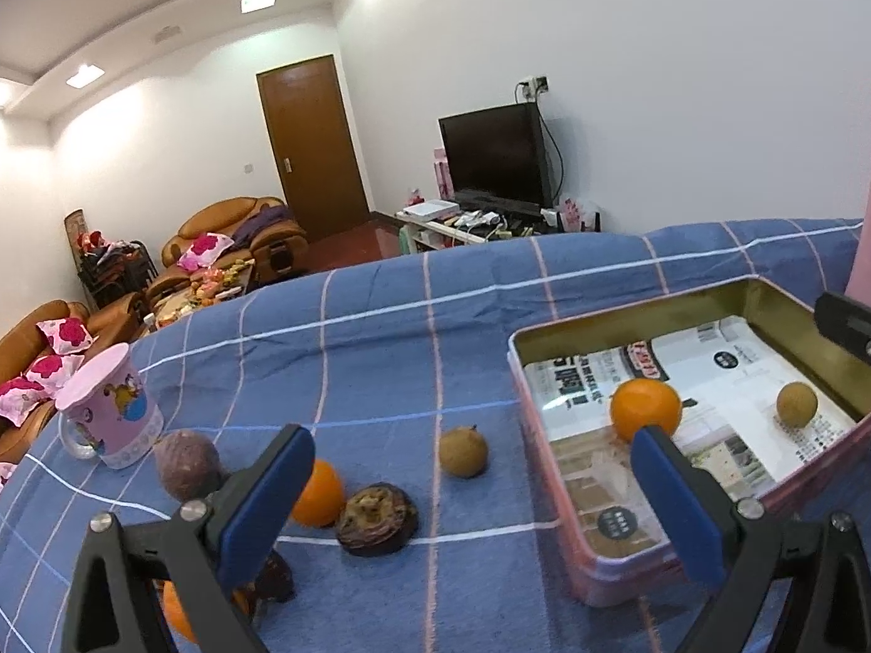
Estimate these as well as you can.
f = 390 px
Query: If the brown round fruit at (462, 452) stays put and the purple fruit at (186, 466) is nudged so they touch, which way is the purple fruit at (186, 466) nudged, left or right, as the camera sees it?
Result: right
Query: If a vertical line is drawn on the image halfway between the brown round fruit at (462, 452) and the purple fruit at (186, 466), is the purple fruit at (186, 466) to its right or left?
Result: left
